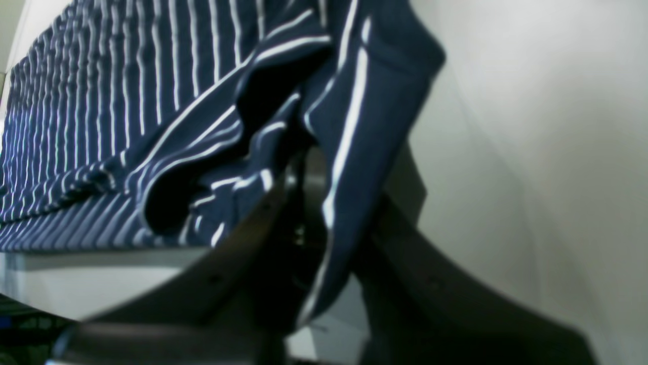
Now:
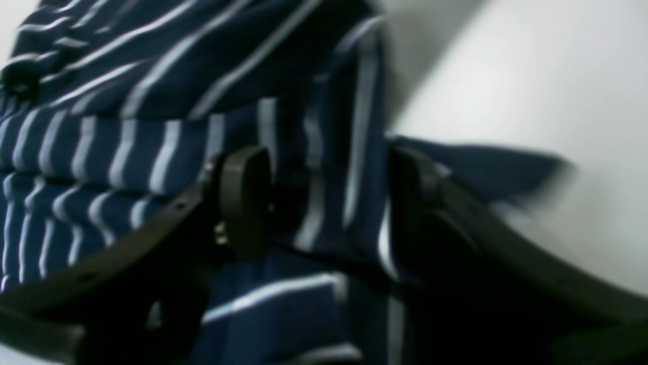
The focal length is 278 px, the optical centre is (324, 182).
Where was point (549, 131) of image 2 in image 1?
out of view
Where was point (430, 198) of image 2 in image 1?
on the gripper
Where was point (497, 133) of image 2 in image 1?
out of view
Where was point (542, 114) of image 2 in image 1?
out of view
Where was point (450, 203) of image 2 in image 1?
on the gripper
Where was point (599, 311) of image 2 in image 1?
on the gripper
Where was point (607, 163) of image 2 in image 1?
out of view
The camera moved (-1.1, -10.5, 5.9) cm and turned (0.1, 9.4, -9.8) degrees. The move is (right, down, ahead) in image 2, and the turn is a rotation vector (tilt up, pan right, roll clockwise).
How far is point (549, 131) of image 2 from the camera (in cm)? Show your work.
Match in image 1: out of view, so can't triangulate
Depth by eye ≈ 11.9 cm
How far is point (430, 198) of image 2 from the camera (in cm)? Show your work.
Match in image 1: it moves with the camera, so can't triangulate
Depth by eye ≈ 7.9 cm
